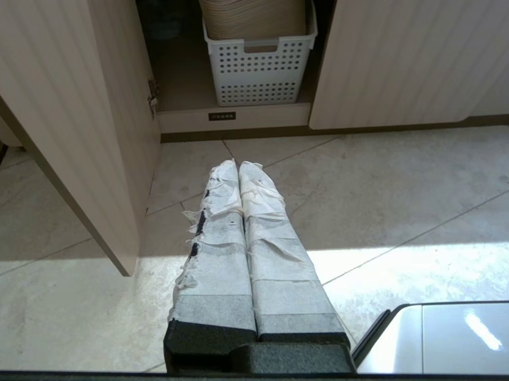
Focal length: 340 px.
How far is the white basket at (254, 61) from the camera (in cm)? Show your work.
Physical size ≈ 23.2 cm
Edges: (212, 69), (308, 51)
Size in the image = √((308 − 212)² + (69 − 51)²) = 98 px
Depth = focal length × physical size ÷ size in the image = 340 × 23.2 ÷ 98 = 80.5 cm
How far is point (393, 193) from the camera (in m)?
0.835
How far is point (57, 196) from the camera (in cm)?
91.2
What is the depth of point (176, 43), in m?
1.136
